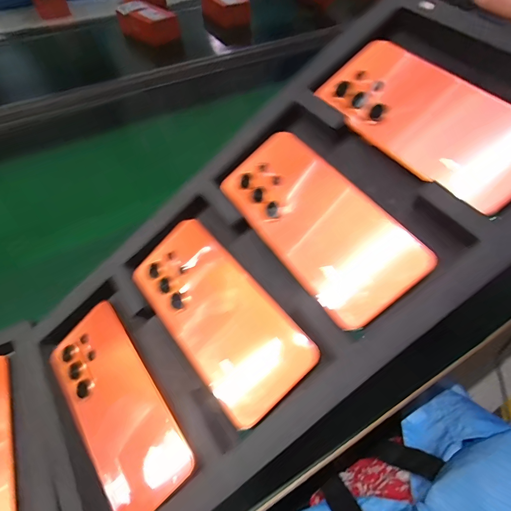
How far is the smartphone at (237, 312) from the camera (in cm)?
25.2
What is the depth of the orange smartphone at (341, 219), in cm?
24.4
